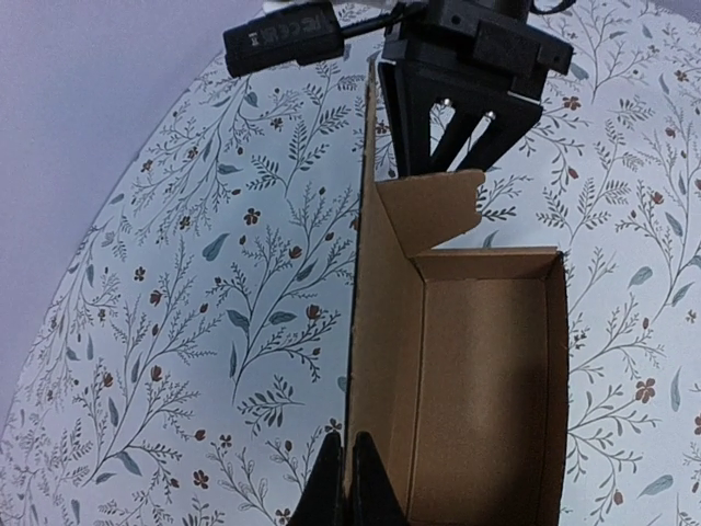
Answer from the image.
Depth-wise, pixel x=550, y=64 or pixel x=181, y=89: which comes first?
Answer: Pixel x=550, y=64.
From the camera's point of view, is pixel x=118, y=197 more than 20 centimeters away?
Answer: Yes.
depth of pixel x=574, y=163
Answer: 26 centimeters.
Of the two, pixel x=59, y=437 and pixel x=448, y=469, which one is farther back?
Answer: Pixel x=59, y=437.
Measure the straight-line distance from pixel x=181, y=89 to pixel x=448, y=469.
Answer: 52 centimeters.
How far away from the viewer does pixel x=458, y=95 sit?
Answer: 14 centimeters.
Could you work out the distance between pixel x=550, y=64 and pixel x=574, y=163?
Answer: 18 centimeters.
